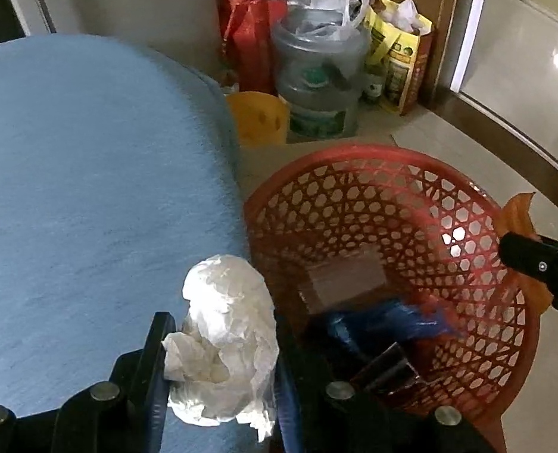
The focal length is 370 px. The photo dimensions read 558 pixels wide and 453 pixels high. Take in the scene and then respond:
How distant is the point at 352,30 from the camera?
0.845 m

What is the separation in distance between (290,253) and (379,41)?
936 millimetres

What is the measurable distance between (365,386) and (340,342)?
0.136 feet

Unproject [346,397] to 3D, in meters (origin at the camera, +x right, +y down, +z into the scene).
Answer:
(0.017, 0.040, 0.078)

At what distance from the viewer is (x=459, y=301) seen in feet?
1.026

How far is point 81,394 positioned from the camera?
0.069m

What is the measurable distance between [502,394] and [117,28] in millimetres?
938

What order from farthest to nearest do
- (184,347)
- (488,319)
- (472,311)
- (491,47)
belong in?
(491,47) > (472,311) > (488,319) > (184,347)

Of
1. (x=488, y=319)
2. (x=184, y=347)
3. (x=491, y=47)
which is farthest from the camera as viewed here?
(x=491, y=47)

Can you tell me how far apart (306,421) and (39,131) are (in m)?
0.293

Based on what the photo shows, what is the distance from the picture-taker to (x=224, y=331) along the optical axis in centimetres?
9.1

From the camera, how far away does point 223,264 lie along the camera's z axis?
0.105 metres

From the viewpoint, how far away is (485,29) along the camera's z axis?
1.777m

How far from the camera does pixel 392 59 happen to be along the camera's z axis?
1.019 metres

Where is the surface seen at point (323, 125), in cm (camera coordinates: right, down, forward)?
(12.8, -27.8, 98.7)

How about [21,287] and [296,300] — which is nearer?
[21,287]

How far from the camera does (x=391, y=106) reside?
117.9 cm

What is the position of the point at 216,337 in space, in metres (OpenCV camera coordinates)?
(-0.016, 0.029, 0.091)

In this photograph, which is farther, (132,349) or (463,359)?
(463,359)

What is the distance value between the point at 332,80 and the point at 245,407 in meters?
0.907

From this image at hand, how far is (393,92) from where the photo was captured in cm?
112.9

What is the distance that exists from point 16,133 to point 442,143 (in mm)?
1198

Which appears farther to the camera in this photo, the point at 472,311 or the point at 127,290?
the point at 472,311
